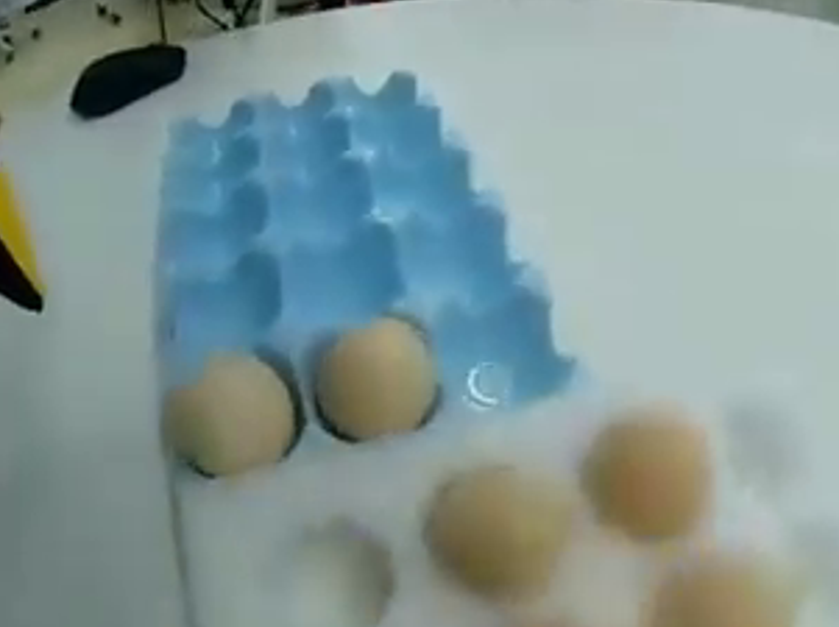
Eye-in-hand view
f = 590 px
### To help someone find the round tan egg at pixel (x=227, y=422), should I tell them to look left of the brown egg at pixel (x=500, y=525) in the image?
yes

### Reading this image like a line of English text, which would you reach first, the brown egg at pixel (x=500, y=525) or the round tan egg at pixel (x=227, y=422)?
the round tan egg

